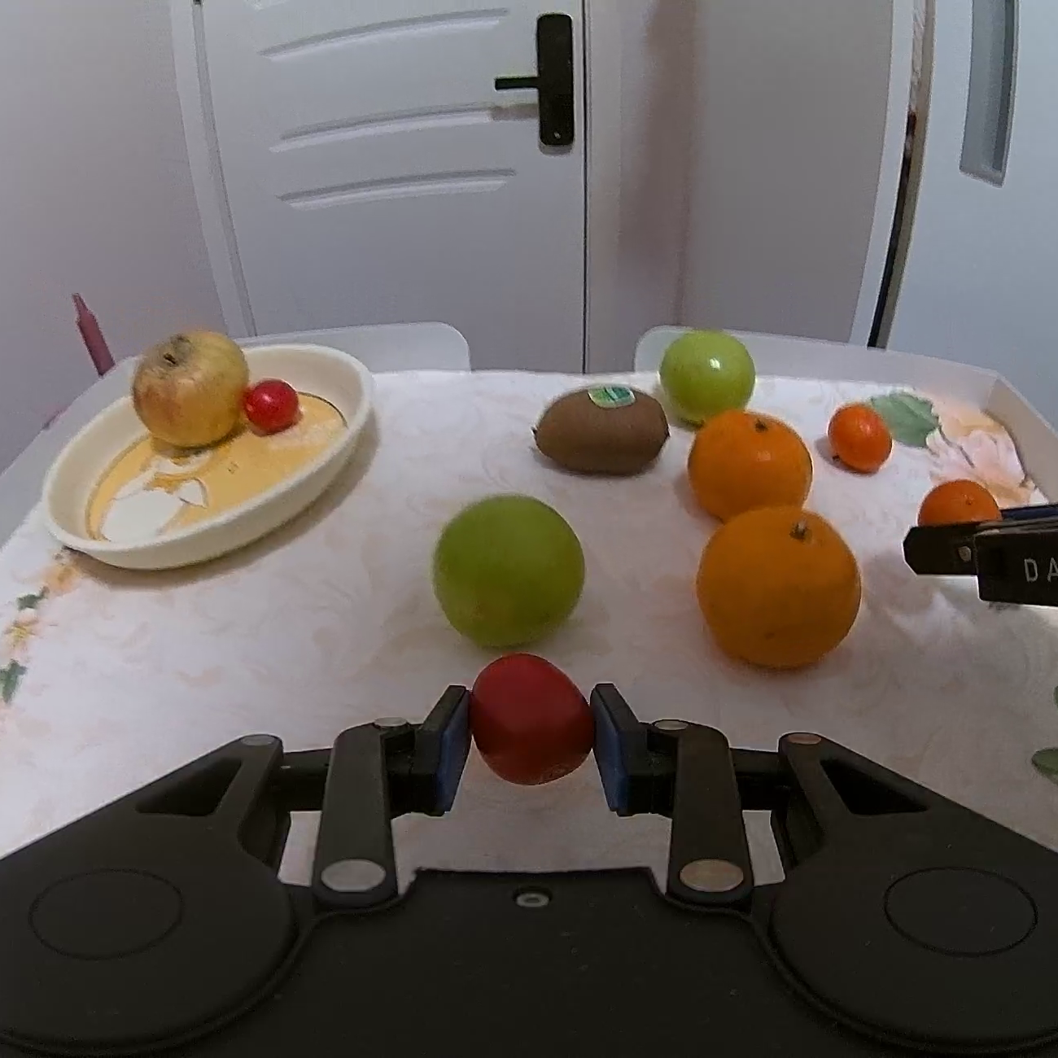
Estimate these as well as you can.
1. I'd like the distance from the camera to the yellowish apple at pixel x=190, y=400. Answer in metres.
0.286 m
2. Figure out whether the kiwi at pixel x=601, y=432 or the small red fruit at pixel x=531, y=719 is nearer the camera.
the small red fruit
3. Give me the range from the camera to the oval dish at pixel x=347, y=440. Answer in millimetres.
269 mm
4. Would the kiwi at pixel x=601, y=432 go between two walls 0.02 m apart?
no
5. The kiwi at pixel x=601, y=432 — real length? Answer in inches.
2.6 in
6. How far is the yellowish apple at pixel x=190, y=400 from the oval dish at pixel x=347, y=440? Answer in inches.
4.3 in
